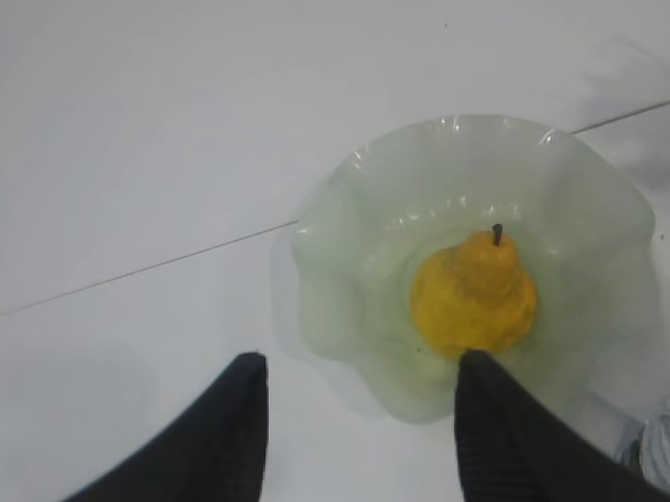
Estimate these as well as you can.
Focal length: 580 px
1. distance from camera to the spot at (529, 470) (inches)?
The spot at (529, 470) has a depth from the camera of 3.0 inches.
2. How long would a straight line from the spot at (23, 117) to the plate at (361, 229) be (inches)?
Going straight from the spot at (23, 117) to the plate at (361, 229) covers 16.6 inches.
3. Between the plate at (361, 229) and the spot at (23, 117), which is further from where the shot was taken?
Comparing the spot at (23, 117) with the plate at (361, 229), the object at greater depth is the spot at (23, 117).
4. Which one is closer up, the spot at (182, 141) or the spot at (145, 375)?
In the comparison between the spot at (182, 141) and the spot at (145, 375), the closer to the camera is the spot at (145, 375).
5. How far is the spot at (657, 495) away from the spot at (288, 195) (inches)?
The estimated distance from the spot at (288, 195) to the spot at (657, 495) is 16.8 inches.
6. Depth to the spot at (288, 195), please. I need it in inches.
The distance between the lens and the spot at (288, 195) is 19.1 inches.
